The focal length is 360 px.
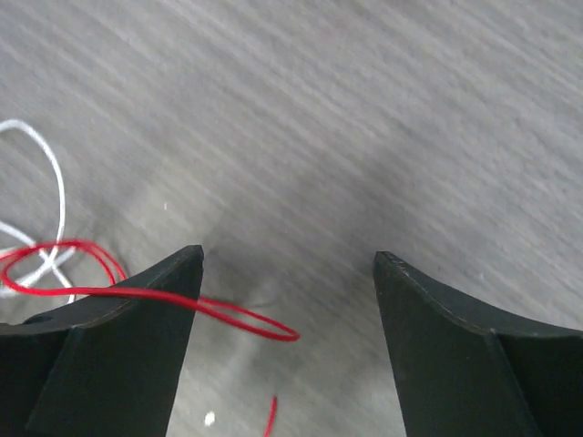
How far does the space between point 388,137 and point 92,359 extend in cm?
13.3

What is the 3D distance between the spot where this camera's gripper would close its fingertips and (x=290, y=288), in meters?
0.014

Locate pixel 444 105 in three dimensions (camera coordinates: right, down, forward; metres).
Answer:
(0.066, -0.049, 0.154)

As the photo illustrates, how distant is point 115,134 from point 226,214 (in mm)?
64

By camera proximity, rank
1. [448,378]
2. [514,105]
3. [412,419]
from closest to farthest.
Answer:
[448,378]
[412,419]
[514,105]

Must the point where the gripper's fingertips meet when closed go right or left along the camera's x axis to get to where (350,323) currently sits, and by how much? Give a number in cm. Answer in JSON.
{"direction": "right", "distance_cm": 2.7}

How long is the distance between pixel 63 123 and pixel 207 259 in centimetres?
9.3

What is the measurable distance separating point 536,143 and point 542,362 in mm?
132

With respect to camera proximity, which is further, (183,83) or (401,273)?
(183,83)

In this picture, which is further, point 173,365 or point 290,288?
point 290,288

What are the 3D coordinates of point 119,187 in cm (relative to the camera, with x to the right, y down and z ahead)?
(-7.9, -1.4, 16.1)

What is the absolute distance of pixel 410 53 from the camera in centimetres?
15.5

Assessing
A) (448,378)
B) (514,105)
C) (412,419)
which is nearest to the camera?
(448,378)

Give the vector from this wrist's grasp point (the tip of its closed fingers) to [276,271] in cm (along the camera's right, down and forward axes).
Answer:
(-0.4, 0.5, 0.6)

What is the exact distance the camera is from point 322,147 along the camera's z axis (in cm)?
15.6

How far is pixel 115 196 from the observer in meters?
0.161

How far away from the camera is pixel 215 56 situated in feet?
0.526

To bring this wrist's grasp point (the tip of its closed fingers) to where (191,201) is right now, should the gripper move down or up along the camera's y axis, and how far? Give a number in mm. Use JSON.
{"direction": "up", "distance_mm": 25}

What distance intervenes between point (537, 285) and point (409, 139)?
82 mm

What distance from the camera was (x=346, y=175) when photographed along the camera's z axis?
6.10 inches

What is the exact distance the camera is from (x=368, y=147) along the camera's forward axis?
0.155 m

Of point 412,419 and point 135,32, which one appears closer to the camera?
point 412,419

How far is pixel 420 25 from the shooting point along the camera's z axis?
15.5 cm

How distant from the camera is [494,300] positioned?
0.490 ft

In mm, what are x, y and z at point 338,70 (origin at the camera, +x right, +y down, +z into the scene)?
(20, -65, 157)

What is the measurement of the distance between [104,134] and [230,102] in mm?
60

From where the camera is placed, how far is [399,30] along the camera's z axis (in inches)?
6.13
